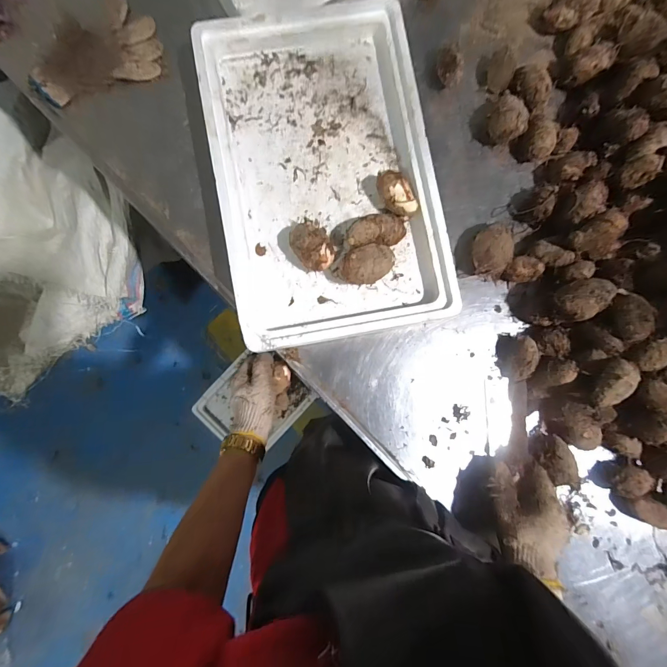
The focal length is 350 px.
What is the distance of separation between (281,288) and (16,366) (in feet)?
1.98

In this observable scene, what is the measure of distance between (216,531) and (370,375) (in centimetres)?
27.4

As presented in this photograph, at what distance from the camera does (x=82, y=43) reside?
520 millimetres

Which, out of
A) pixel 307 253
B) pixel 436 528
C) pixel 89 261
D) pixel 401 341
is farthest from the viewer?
pixel 89 261

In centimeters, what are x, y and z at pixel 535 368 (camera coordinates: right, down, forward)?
(27.8, 5.0, 48.6)

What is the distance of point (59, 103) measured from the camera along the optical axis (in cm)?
50.7

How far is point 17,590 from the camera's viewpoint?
1140 mm

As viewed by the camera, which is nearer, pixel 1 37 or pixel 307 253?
pixel 307 253

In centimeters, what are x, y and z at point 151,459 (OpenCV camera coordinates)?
(-65.4, 45.3, 121.6)

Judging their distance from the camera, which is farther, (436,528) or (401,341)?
(401,341)

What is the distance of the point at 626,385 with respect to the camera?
418mm

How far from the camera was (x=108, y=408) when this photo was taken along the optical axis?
1195 mm

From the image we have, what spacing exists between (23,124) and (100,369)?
75.9 cm

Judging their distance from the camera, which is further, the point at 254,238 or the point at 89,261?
the point at 89,261

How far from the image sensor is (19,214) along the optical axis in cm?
71.4

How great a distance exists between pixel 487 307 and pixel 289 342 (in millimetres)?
298

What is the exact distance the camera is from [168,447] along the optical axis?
123.5 centimetres

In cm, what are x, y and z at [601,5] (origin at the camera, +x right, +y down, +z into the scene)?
(39.7, -48.5, 53.9)

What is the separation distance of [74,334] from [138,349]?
0.55m

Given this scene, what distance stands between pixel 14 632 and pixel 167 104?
5.587 feet

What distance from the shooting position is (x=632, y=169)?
46.0 cm

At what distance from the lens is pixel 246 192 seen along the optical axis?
0.50 meters

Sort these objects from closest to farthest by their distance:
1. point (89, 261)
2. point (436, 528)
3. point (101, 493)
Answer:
point (436, 528) → point (89, 261) → point (101, 493)
